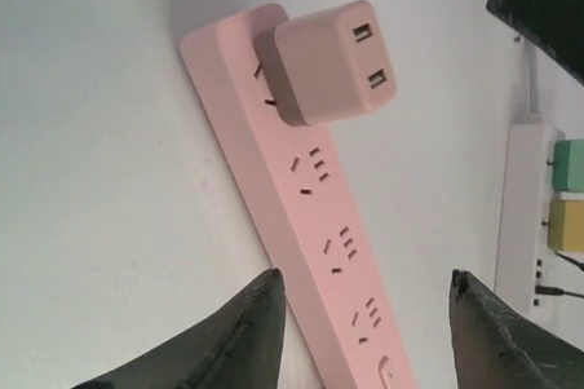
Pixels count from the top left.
The fingertips would draw even with the plug at pixel (322, 52) after a forward move of 3.9 in.
Projected onto the approach axis, the distance from the fingertips to the pink power strip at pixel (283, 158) comes to 3.5 in.
Relative to the end effector, the plug at pixel (322, 52) falls on the left.
With the gripper as reference, the pink power strip sits to the left.
